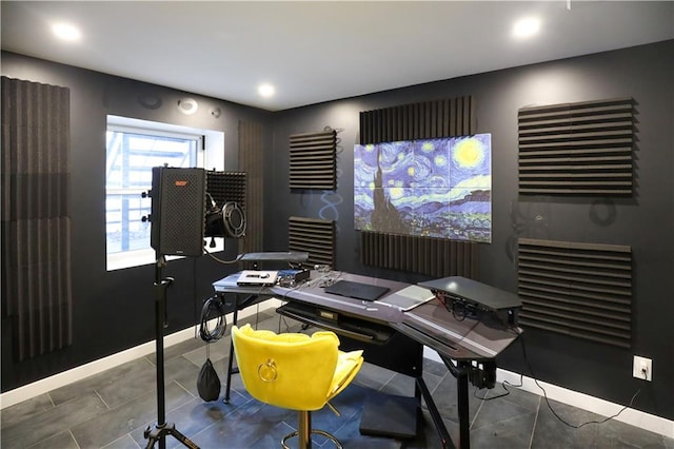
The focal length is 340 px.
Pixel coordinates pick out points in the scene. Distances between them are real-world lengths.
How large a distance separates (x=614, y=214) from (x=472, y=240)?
3.03ft

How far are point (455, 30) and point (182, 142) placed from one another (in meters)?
2.89

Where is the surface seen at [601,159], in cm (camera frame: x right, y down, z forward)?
(174, -42, 226)

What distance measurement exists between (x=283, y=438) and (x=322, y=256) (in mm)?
2019

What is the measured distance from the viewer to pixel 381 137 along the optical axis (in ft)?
10.7

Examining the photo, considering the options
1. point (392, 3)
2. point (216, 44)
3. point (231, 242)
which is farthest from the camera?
point (231, 242)

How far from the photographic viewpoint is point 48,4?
176 centimetres

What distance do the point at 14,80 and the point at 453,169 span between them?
320cm

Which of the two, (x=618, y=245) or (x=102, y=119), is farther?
(x=102, y=119)

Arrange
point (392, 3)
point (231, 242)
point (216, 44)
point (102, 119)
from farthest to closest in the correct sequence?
point (231, 242) > point (102, 119) > point (216, 44) > point (392, 3)

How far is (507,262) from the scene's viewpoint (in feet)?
8.75

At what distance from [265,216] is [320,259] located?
3.11 feet

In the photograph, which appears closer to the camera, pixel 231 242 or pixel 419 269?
pixel 419 269

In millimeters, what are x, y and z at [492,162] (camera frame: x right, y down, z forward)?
(1217, -483, 2699)

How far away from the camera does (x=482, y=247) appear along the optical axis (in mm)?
2779

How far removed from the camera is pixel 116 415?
7.45ft

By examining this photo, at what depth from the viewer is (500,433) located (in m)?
2.13

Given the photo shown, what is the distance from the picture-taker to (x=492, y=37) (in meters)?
2.09

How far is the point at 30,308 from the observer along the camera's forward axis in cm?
242

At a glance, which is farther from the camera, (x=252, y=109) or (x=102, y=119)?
(x=252, y=109)

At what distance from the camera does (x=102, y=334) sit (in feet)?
9.34

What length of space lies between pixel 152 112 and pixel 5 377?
88.9 inches

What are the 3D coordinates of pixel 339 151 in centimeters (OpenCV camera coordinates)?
(3, -77, 362)
